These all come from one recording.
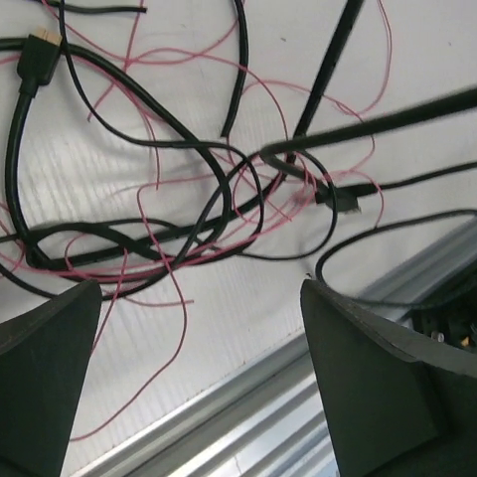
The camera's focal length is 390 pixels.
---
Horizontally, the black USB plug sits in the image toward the left.
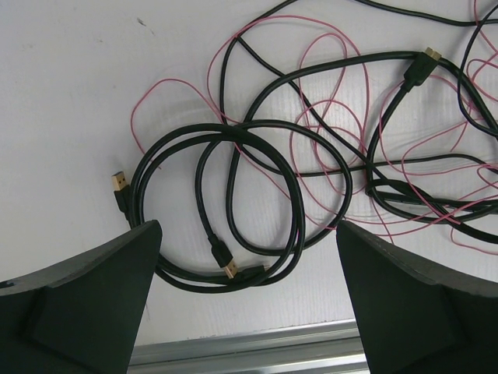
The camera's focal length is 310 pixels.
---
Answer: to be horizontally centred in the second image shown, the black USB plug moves left.
